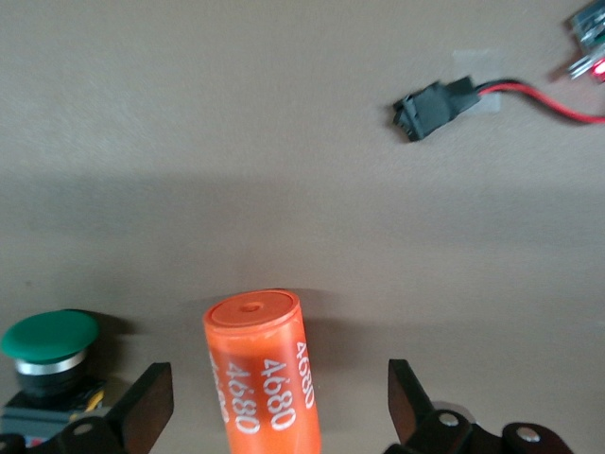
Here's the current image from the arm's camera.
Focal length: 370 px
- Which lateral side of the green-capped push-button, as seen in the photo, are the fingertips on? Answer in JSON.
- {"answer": "right"}
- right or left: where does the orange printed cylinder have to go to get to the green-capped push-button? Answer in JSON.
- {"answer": "left"}
